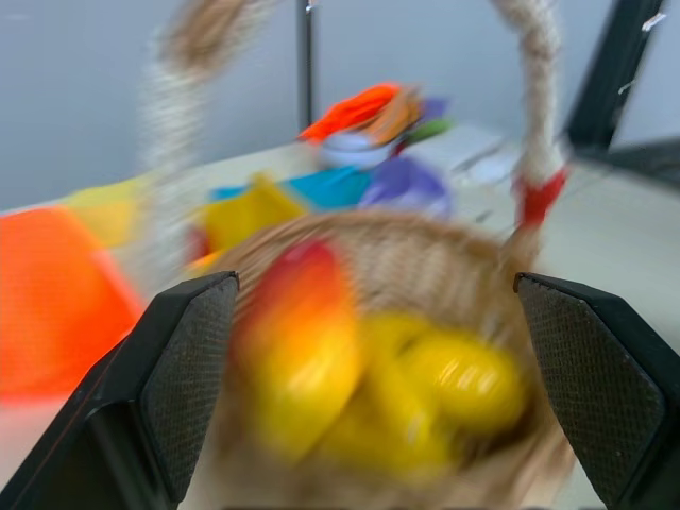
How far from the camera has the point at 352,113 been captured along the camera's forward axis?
2.066ft

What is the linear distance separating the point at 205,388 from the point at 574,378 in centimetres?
7.0

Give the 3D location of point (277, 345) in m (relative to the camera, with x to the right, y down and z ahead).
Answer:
(-0.024, 0.035, 0.165)

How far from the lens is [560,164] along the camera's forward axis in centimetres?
19.5

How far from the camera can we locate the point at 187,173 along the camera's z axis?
0.136m

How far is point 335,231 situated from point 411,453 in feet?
0.501

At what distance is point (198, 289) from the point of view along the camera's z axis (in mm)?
82

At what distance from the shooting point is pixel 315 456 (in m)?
0.158

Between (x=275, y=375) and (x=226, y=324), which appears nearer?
(x=226, y=324)

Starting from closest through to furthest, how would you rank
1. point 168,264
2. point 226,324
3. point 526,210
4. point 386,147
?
1. point 226,324
2. point 168,264
3. point 526,210
4. point 386,147

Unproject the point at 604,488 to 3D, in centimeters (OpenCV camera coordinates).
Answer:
(4.4, 3.8, 6.8)

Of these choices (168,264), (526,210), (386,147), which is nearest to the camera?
(168,264)

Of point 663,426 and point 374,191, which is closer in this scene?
point 663,426

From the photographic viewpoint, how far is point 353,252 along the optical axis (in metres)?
0.293

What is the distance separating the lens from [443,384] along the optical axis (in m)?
0.190

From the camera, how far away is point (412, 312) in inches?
11.95

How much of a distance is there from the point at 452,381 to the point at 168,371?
0.502 ft

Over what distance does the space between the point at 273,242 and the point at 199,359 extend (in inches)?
7.16

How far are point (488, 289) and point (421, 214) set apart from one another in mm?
64

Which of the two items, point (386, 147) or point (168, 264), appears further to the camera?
point (386, 147)

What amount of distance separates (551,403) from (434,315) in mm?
207

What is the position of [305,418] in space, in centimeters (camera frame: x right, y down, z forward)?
(-1.3, 6.0, 15.6)

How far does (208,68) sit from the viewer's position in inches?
4.78
